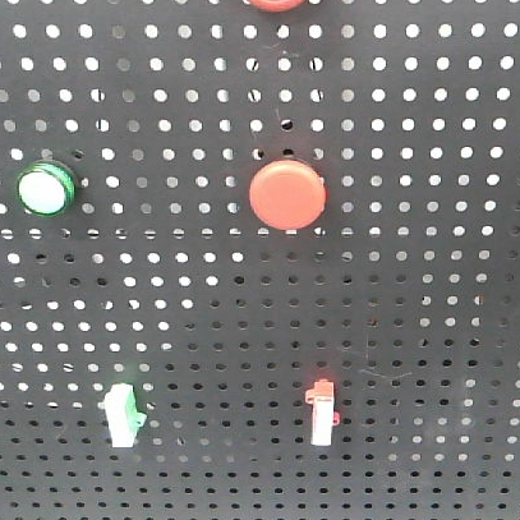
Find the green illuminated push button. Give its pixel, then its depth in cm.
(45, 189), 32.8 cm
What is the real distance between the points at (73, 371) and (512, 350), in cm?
27.8
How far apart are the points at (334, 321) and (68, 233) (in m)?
0.161
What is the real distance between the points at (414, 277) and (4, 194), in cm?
23.4
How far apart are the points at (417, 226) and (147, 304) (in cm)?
16.5
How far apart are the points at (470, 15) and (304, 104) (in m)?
0.092
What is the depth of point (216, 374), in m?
0.397
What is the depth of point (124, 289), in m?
0.369
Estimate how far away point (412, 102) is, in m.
0.322
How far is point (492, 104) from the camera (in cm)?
32.2
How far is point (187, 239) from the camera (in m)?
0.356
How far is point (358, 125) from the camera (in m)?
0.327
